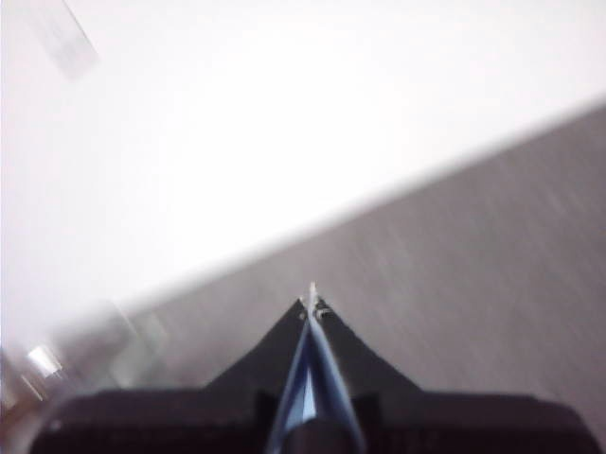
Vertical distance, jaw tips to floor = 7.3 inches
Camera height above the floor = 9.7 inches
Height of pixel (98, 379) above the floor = 4.9 inches
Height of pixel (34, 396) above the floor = 3.8 inches
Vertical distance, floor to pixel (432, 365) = 0.0 inches
